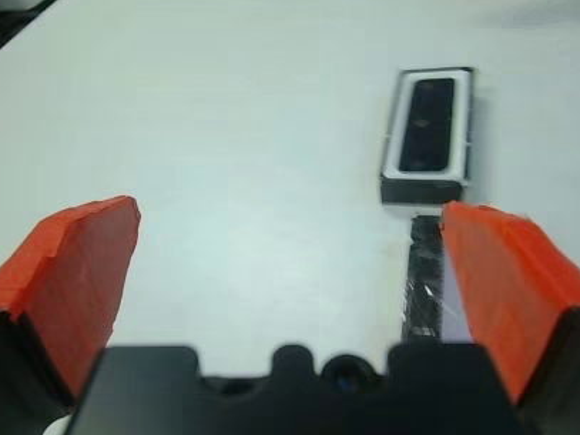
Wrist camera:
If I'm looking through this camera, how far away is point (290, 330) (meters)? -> About 0.229m.
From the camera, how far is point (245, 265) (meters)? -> That's 0.265m.
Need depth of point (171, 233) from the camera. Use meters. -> Point (171, 233) sits about 0.298m away.
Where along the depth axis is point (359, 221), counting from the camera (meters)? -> The depth is 0.265m.
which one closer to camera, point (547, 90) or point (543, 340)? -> The closer one is point (543, 340).
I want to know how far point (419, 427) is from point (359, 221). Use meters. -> ~0.219m
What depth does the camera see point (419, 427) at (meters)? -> 0.048m or so.
